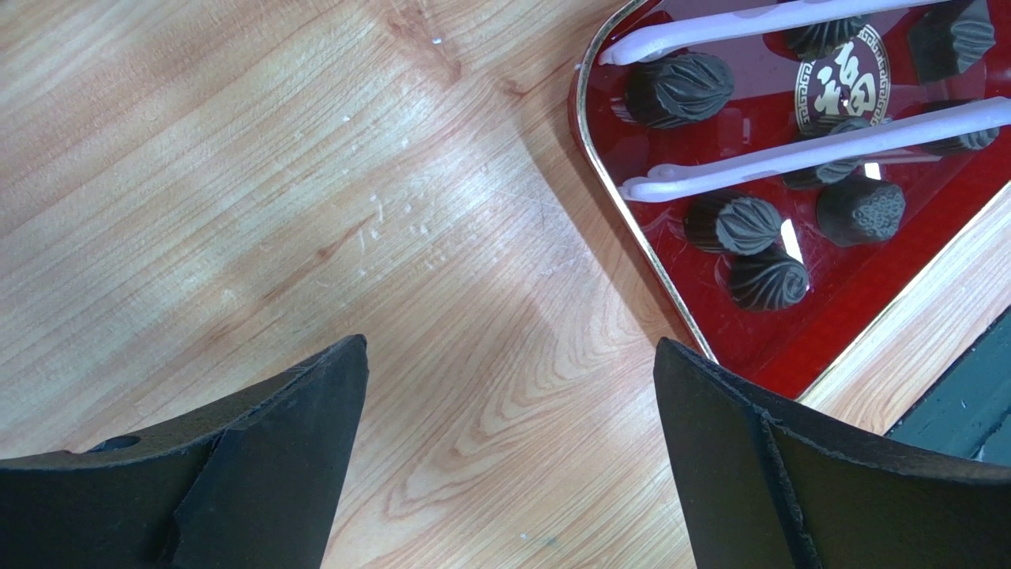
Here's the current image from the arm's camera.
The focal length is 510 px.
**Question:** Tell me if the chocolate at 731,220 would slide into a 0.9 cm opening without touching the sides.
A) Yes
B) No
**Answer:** B) No

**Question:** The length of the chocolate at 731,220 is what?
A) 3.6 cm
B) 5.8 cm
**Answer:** A) 3.6 cm

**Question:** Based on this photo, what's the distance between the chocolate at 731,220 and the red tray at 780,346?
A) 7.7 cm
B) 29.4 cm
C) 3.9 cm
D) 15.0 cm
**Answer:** A) 7.7 cm

